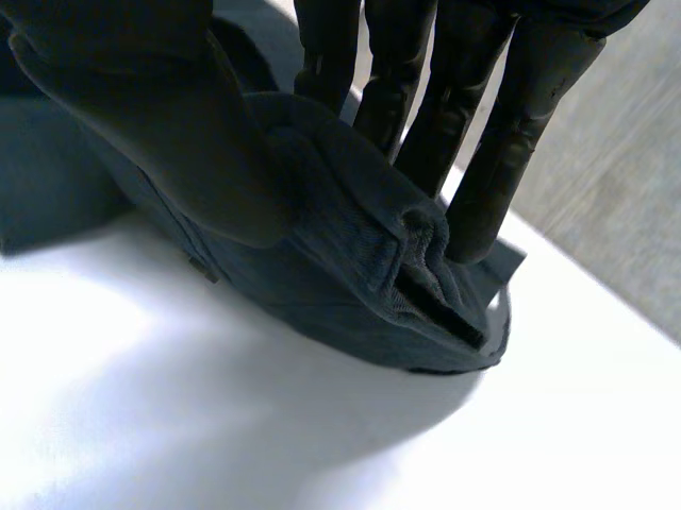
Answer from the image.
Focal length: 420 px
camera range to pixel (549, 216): 626 mm
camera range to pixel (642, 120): 544 mm
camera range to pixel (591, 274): 588 mm
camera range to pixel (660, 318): 538 mm
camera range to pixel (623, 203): 562 mm
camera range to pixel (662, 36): 527 mm
